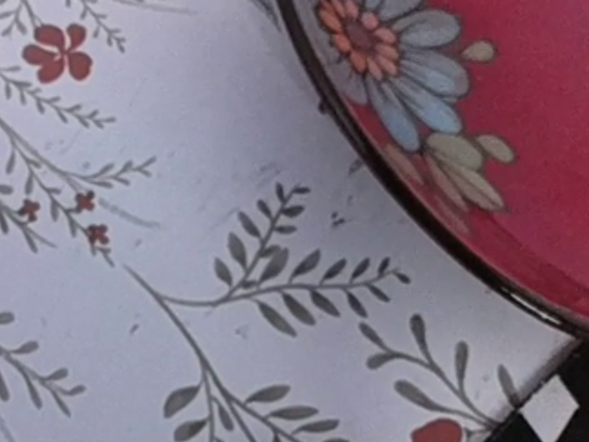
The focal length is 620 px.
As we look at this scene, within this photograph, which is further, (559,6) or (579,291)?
(559,6)

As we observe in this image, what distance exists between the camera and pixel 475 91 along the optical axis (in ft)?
0.40

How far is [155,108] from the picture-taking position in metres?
0.11

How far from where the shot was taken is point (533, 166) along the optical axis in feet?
0.39

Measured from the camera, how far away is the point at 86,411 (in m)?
0.10

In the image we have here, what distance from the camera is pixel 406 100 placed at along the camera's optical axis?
0.368 ft

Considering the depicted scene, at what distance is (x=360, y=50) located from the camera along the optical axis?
0.363 feet

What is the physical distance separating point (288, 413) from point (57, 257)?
48 mm

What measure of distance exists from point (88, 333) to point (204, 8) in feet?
0.22

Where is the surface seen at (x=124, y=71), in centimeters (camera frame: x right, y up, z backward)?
(-3.2, 2.9, -11.3)

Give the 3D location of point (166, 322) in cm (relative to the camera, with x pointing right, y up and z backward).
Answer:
(-2.2, -1.7, -10.2)

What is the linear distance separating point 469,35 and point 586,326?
63mm

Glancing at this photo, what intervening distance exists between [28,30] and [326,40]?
2.29 inches

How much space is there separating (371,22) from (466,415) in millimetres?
76

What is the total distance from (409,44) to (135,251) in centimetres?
6.6

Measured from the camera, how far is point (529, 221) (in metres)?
0.11

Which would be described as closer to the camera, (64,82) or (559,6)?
(64,82)

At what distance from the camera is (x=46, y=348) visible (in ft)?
0.32

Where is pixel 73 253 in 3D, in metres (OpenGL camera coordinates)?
(-0.038, -0.005, -0.102)

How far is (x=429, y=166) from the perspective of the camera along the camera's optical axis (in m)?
0.11
